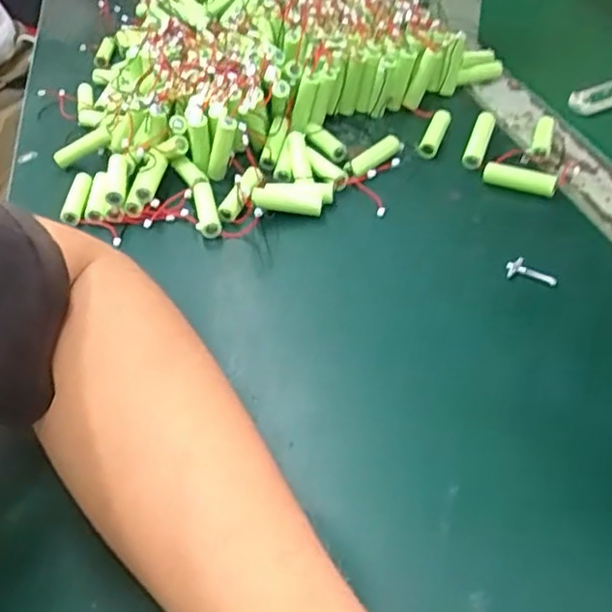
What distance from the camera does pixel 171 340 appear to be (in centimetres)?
30.2

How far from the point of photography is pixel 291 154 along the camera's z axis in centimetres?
51.2

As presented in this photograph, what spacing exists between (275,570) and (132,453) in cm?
7.2

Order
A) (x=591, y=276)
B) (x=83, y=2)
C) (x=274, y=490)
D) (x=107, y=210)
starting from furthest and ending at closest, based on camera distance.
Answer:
(x=83, y=2) → (x=107, y=210) → (x=591, y=276) → (x=274, y=490)

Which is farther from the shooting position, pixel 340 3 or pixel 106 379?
pixel 340 3

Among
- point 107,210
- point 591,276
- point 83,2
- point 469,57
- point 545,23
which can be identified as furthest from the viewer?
point 545,23

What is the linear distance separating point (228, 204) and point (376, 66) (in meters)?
0.180

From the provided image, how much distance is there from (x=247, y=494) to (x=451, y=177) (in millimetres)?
315

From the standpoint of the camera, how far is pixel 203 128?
0.486 metres

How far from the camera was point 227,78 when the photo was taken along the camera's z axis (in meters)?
0.501

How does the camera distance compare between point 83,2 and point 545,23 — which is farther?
point 545,23

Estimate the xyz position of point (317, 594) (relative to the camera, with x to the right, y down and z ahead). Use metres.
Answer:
(0.004, 0.101, 0.227)

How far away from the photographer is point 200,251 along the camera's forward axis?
455mm

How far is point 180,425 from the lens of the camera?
10.44 inches

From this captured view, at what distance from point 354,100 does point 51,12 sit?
581 mm

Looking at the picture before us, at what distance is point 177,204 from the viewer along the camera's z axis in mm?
463

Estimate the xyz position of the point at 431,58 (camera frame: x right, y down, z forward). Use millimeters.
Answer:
(103, -203, 530)

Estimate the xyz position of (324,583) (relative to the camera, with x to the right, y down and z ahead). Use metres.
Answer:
(0.007, 0.100, 0.233)

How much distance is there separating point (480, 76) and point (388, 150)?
0.161 m

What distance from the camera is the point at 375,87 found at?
1.771ft

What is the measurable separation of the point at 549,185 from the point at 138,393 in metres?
0.327

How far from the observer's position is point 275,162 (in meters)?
0.502

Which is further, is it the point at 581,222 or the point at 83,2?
the point at 83,2
